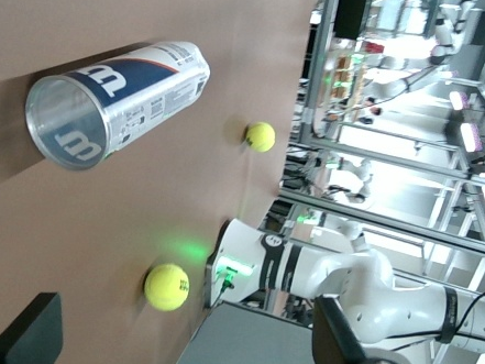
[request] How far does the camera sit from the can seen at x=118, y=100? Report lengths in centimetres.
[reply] About 33.7 cm.
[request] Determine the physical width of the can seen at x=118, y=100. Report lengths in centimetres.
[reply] About 7.4 cm.
